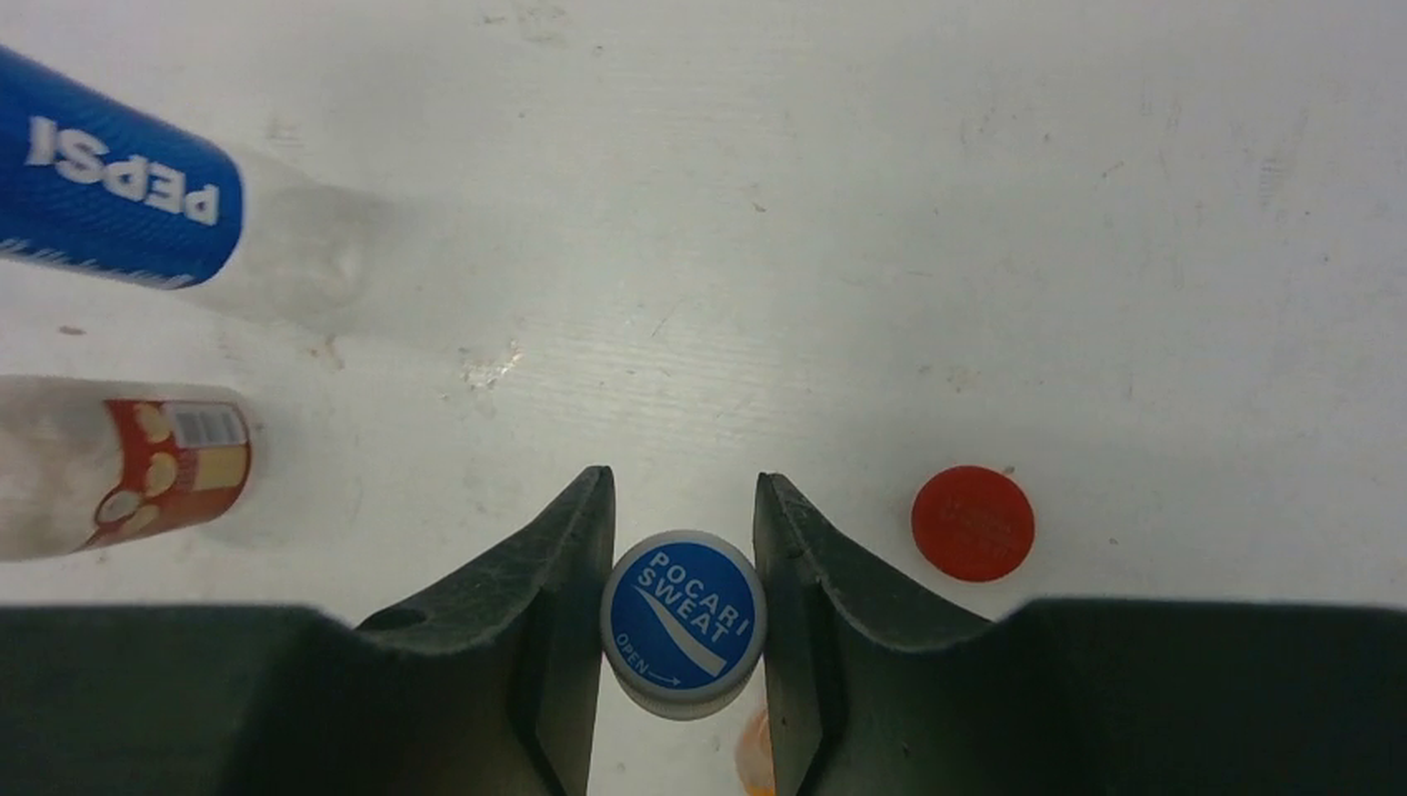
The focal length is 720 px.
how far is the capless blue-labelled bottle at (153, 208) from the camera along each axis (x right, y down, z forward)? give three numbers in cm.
(-15.3, -5.3, 20.0)
